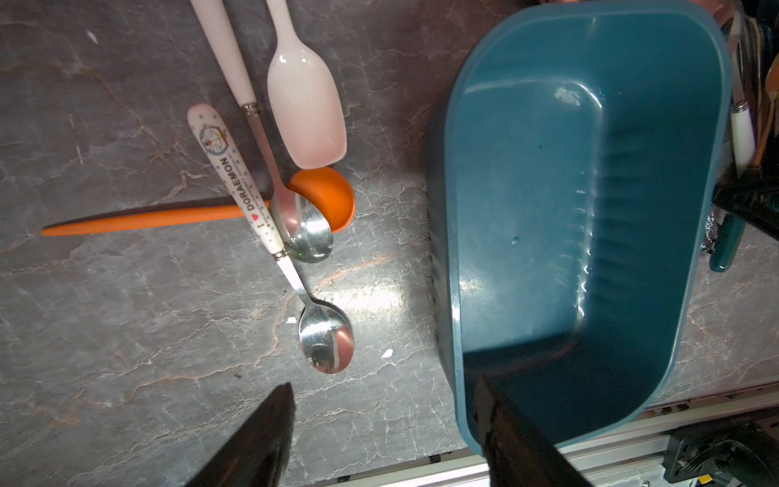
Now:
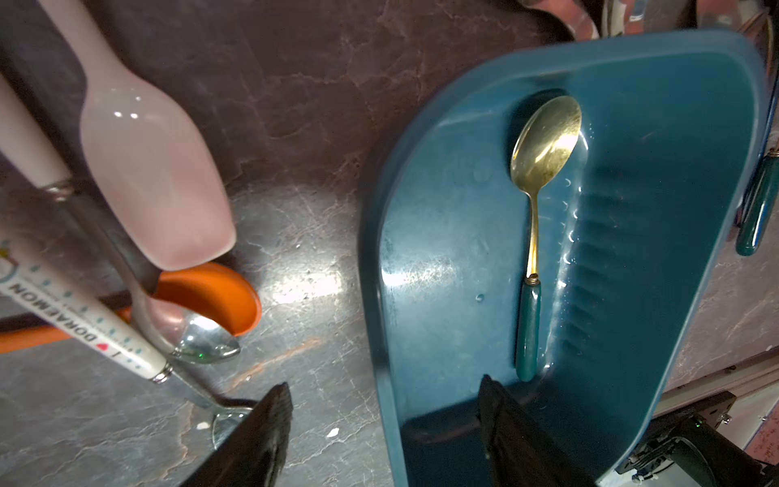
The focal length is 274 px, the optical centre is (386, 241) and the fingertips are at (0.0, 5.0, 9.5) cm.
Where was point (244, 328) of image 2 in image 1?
[340, 226]
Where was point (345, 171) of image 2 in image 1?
[417, 119]
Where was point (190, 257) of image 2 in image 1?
[317, 161]
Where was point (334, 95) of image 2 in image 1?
[414, 64]
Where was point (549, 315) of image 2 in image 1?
[577, 267]
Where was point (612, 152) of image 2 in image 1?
[621, 115]
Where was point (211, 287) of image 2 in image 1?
[325, 188]
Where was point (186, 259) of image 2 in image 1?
[314, 162]
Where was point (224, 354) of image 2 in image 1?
[316, 255]
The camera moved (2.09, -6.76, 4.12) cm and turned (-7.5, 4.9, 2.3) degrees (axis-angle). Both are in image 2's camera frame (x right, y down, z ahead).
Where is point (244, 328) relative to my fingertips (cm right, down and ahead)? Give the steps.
Match in image 1: (340, 226)
Lens distortion: small
Corrected for the turn = (340, 226) rotated by (7.5, -4.9, -2.3) degrees = (313, 191)
Disparity in y = 191 - 328 = -137 px
Pixels from centre = 191 - 241 = -50 px
Depth = (focal length · move down - pixels from centre · move ahead) / disparity = (274 · (-6.76) - (-50) · 4.12) / (-137) = (-1852.24 - (-206)) / (-137) = -1646.24 / (-137) = 12.0 cm
Right of the camera ≈ -6.2 cm
Down from the camera ≈ 3.6 cm
Offset = (right, down, depth) - fingertips = (-6.2, 3.6, 12.0) - (0.0, 5.0, 9.5) = (-6.2, -1.4, 2.5) cm
If I closed now, would that point be between the fingertips? no
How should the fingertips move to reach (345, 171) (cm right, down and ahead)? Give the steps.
Match in image 1: (417, 119)
Lens distortion: small, but non-square pixels can throw off triangulation
Estimated depth ≈ 12.9 cm
Right of the camera ≈ -1.9 cm
Down from the camera ≈ -3.1 cm
Offset = (right, down, depth) - fingertips = (-1.9, -3.1, 12.9) - (0.0, 5.0, 9.5) = (-1.9, -8.1, 3.4) cm
If I closed now, would that point be between the fingertips? no
